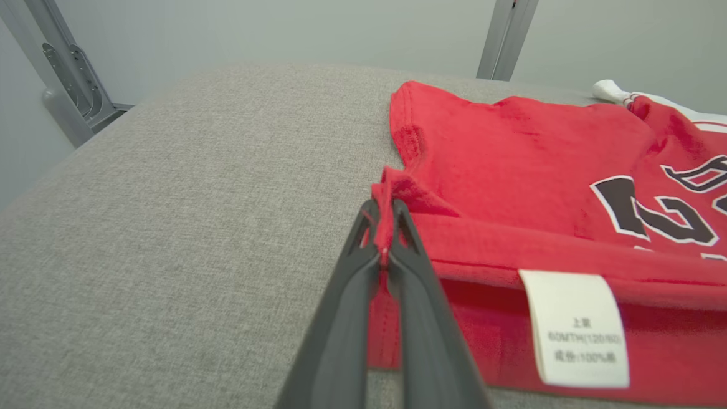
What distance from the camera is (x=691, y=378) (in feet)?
0.380

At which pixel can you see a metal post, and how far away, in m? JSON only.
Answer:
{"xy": [511, 27], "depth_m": 0.552}

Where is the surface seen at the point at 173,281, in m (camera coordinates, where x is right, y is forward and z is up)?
(-0.096, 0.157, -0.039)

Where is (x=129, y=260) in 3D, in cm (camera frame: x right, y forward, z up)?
(-12.5, 16.6, -3.0)

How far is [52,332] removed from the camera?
14.1 centimetres

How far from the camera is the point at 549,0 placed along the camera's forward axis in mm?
508

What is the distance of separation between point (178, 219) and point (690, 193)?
13.10 inches

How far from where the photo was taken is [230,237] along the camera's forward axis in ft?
0.571

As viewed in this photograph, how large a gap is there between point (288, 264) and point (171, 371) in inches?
2.57

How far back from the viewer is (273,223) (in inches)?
7.09

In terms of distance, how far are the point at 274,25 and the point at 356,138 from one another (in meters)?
0.544

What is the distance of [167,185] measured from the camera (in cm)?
20.5

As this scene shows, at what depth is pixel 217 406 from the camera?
123mm

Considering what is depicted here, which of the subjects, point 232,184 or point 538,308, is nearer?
point 538,308

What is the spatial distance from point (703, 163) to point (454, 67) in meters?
0.499

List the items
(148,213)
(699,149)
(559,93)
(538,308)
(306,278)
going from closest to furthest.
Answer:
(538,308) < (306,278) < (148,213) < (699,149) < (559,93)

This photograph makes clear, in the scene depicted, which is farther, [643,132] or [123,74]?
[123,74]

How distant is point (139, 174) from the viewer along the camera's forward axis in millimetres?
215
